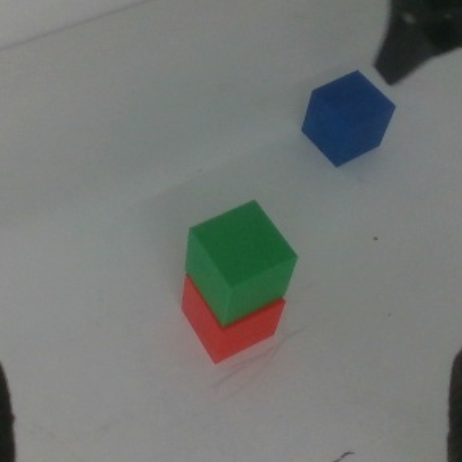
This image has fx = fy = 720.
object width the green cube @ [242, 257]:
66 mm
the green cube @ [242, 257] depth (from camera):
439 mm
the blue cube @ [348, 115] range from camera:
589 mm
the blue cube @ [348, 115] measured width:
73 mm
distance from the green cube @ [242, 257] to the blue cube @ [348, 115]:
209 mm
